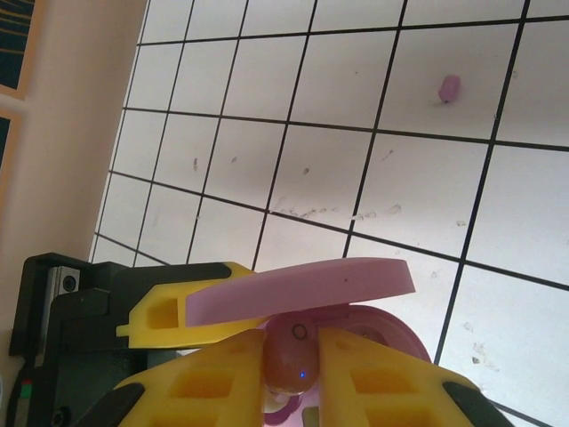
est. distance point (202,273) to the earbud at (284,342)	4.6 cm
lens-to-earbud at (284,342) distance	8.4 cm
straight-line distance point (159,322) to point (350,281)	7.0 cm
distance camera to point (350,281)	7.2 cm
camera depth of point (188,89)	47.3 cm
